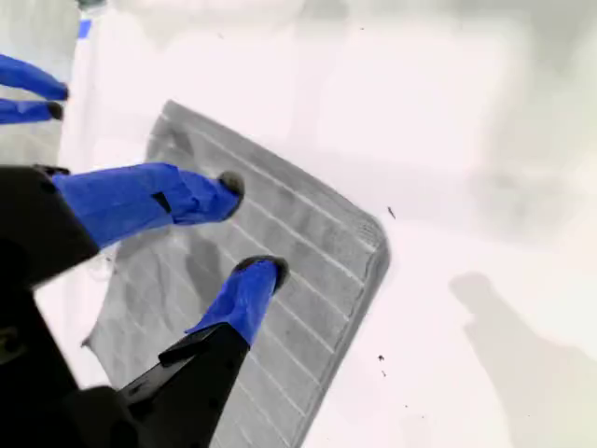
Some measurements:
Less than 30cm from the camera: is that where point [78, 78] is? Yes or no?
No
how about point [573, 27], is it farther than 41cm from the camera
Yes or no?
No
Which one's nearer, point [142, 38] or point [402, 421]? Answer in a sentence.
Looking at point [142, 38] and point [402, 421], what sits nearer the lens is point [402, 421].
